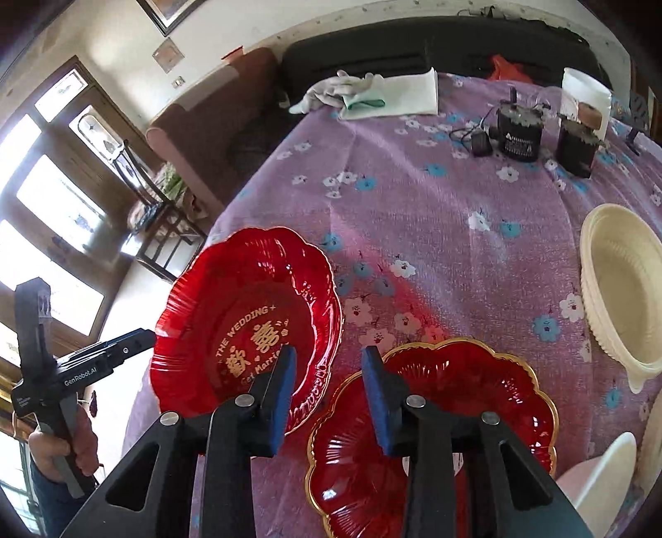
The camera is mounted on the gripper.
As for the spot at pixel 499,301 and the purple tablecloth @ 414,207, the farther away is the purple tablecloth @ 414,207.
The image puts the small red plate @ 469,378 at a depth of 5.5 inches.
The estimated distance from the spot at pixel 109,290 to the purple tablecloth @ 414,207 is 125.0 inches.
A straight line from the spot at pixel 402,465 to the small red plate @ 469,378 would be 3.0 inches long.
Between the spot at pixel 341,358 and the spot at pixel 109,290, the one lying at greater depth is the spot at pixel 109,290.
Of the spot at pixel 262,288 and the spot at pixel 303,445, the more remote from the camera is the spot at pixel 262,288.
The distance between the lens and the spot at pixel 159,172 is 86.1 inches.
